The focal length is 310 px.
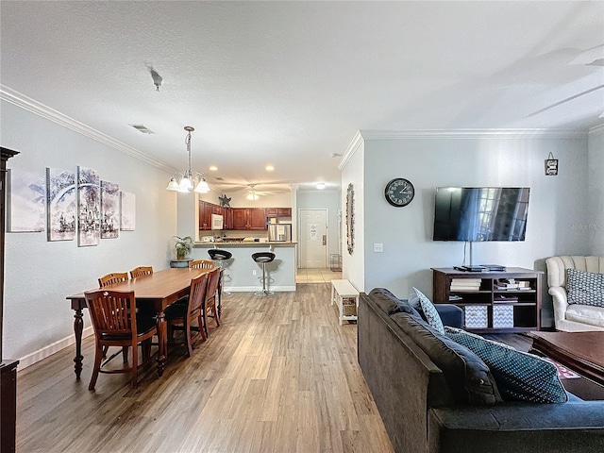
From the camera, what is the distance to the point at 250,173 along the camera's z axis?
693 centimetres

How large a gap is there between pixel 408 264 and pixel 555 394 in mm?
2960

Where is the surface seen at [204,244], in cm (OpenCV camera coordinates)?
(-211, 40, 671)

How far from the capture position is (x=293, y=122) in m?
3.72

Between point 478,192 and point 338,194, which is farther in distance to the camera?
point 338,194

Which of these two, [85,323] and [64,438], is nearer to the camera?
[64,438]

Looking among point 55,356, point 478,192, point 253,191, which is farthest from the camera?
point 253,191

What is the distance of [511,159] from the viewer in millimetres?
4238

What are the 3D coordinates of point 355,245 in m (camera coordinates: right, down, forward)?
(0.86, 0.31, 5.04)

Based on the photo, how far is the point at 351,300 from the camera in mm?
4574

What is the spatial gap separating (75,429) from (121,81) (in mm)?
2694

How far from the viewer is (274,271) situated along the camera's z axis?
676 cm

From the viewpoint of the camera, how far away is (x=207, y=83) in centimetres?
274

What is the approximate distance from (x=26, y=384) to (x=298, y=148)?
13.6 ft

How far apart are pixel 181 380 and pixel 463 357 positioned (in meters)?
2.44

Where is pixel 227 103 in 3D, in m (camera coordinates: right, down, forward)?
(-0.75, -1.25, 3.16)

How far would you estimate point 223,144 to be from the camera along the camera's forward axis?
4.66m

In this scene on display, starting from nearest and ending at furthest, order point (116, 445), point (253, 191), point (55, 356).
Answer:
point (116, 445), point (55, 356), point (253, 191)

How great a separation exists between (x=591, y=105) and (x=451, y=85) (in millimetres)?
1761

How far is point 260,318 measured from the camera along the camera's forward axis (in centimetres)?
478

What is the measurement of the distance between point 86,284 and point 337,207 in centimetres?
738

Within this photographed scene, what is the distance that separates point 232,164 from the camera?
6035mm

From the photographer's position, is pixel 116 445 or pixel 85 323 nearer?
pixel 116 445
